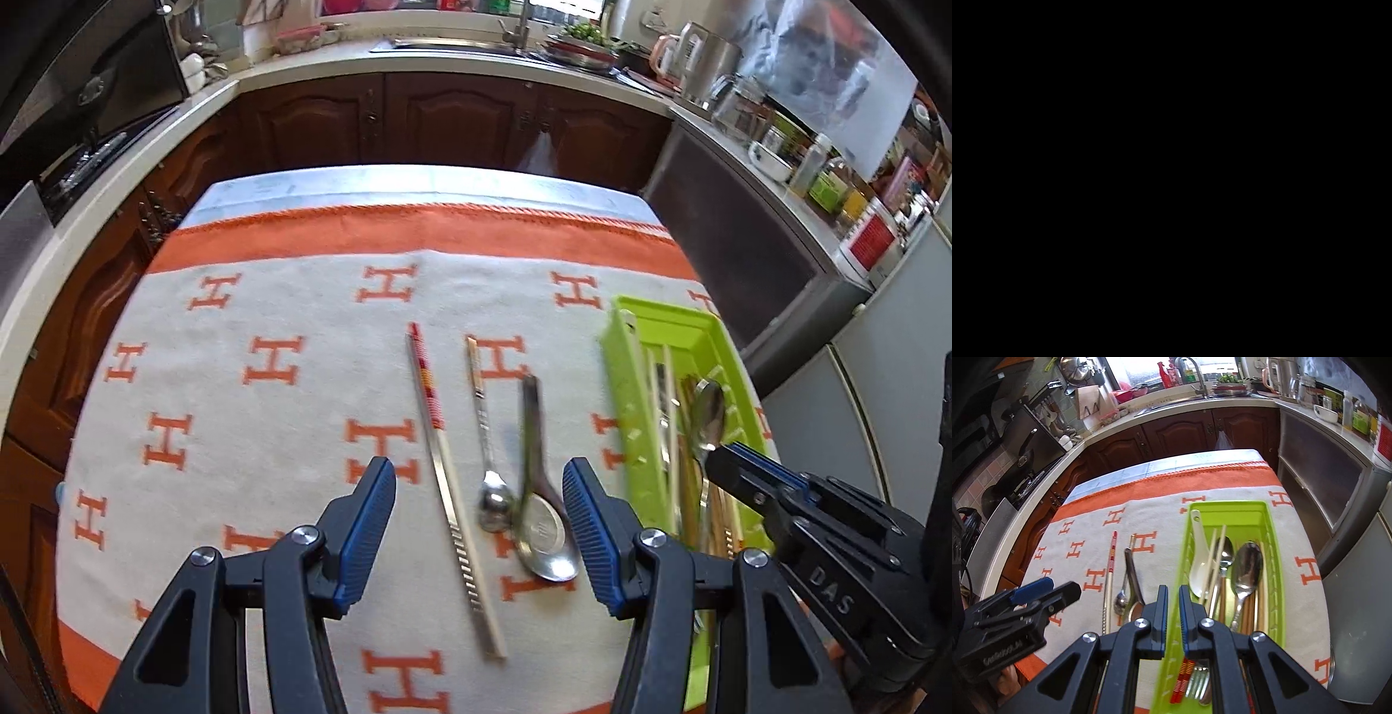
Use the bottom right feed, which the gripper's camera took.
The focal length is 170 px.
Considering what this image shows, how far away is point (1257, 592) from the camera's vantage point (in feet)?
0.604

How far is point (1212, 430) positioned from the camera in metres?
0.704

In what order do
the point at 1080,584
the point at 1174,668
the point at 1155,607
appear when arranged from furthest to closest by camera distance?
the point at 1080,584, the point at 1174,668, the point at 1155,607

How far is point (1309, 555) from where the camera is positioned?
7.48 inches

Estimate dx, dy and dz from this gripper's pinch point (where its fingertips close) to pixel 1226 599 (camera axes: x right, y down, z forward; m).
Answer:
(0.066, 0.029, 0.065)

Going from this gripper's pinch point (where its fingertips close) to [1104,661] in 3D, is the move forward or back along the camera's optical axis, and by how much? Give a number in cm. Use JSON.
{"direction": "back", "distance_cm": 6.6}

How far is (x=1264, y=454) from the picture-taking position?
0.768m

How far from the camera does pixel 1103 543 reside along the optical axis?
0.316 meters

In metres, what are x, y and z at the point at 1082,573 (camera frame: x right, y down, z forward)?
(-0.173, 0.052, 0.287)

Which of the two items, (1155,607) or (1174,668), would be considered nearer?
(1155,607)

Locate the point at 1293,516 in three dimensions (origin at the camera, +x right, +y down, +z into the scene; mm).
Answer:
(210, -53, 235)

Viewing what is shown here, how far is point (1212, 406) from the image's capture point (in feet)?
1.914

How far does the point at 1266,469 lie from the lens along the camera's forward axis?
1.055 ft

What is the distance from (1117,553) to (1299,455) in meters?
0.825

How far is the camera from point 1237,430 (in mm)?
682

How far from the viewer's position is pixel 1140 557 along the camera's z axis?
0.272 m

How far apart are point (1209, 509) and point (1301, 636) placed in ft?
0.726

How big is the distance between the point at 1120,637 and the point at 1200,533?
0.604ft

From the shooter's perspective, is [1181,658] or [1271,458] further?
[1271,458]

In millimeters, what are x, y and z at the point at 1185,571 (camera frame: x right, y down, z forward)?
(15, 31, 201)

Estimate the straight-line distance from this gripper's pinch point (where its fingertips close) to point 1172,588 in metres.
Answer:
0.100

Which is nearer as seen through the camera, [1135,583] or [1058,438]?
[1135,583]

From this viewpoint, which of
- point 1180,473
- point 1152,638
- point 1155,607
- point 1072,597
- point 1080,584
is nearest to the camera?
point 1152,638

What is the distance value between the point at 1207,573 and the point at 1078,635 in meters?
0.226

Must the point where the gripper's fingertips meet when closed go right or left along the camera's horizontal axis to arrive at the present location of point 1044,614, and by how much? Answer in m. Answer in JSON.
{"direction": "left", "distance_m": 0.094}

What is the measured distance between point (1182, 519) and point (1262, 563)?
0.159 metres
